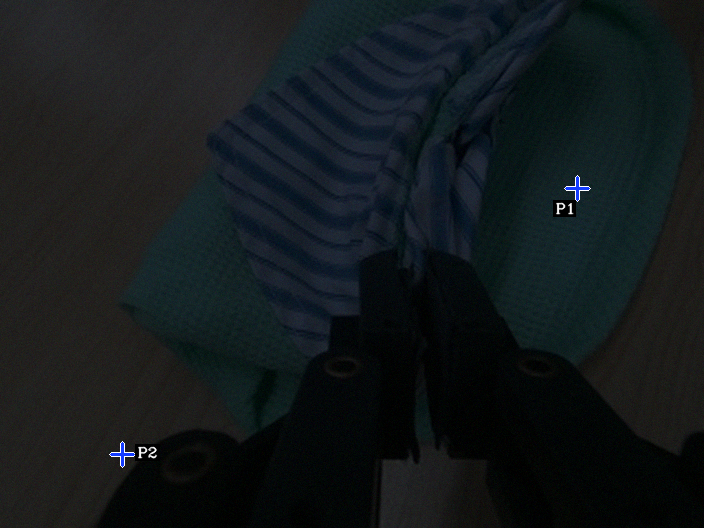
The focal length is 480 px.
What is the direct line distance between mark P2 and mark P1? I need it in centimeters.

Looks like 17 centimeters.

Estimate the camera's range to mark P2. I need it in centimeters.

The camera is 15 centimeters from mark P2.

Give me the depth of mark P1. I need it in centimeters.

Around 14 centimeters.

